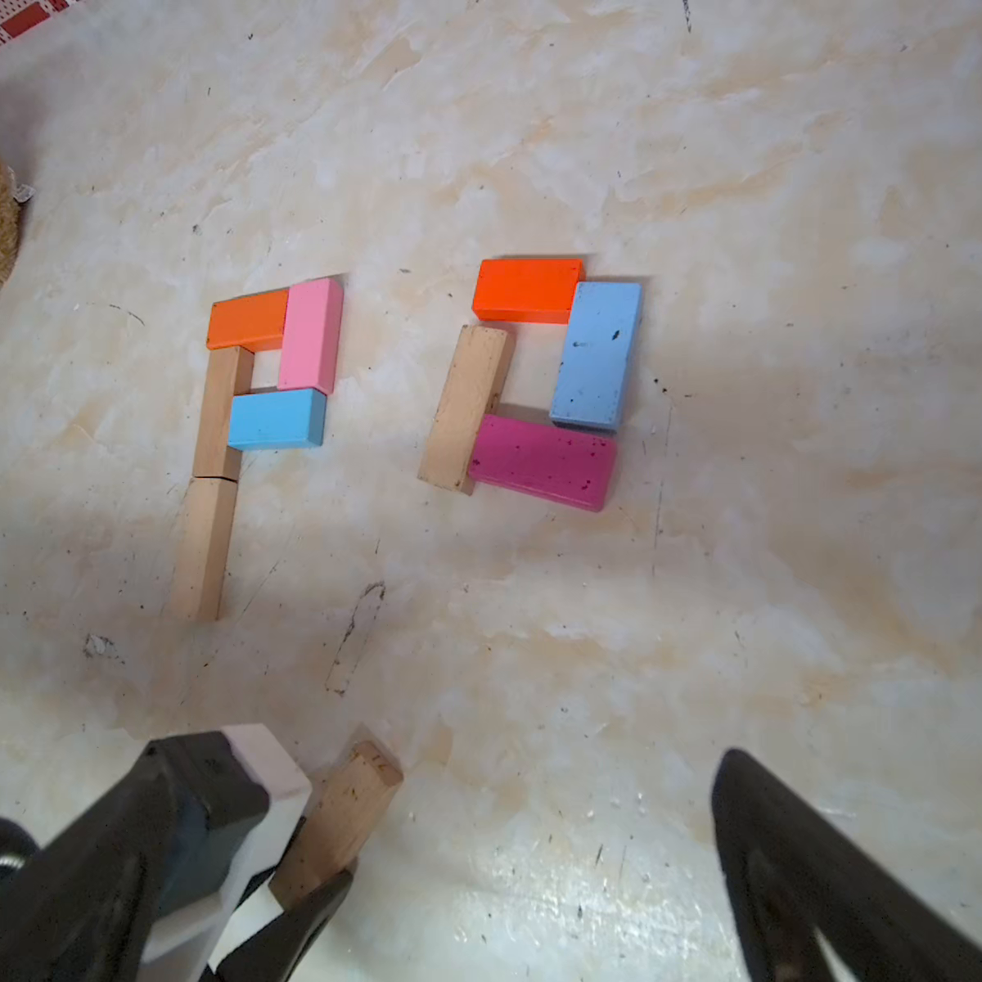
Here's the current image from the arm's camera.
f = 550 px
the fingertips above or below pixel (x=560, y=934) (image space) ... above
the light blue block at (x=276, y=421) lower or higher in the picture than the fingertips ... higher
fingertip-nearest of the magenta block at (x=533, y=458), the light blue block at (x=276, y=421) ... the magenta block
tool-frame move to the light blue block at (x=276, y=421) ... left 89 millimetres; down 21 millimetres; forward 227 millimetres
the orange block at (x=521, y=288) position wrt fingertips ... right 41 millimetres; up 47 millimetres; forward 214 millimetres
